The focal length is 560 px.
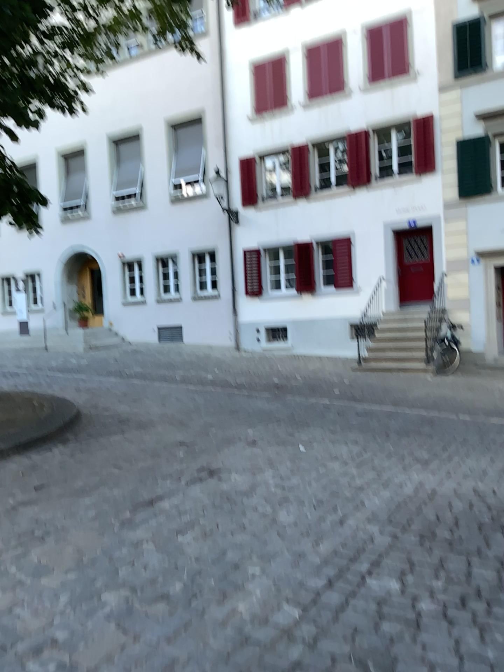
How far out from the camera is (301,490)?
14.1 ft

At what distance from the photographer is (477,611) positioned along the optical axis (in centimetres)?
254

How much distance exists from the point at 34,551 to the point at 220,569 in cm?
106

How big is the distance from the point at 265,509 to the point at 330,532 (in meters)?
0.56

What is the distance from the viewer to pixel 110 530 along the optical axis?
3.42 meters

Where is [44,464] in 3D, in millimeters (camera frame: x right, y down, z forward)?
(-1758, 1159, 4770)

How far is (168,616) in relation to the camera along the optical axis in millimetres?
2443

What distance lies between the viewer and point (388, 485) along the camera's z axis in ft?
14.7

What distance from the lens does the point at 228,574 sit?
285cm

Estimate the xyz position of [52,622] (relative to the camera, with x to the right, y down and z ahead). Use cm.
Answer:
(-85, 125, 239)

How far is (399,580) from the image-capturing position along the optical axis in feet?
9.32

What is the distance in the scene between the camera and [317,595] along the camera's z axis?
8.73ft

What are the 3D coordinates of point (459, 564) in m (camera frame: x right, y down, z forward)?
(1.13, 1.28, 3.04)

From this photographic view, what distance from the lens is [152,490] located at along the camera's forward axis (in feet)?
13.7
